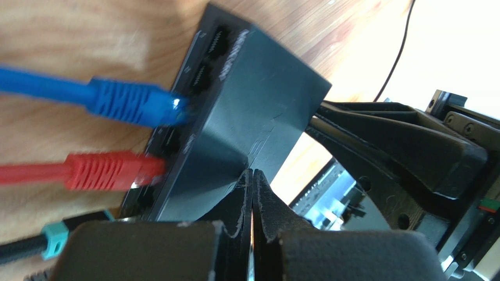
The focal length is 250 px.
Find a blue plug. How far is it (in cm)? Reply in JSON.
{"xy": [138, 104], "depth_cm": 8.1}
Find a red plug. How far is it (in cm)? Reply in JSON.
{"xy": [108, 171], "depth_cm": 8.5}
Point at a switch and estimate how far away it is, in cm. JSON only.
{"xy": [258, 117], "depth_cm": 12.8}
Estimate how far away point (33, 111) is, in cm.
7.5
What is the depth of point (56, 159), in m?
0.09
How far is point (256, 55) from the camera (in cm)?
10.3
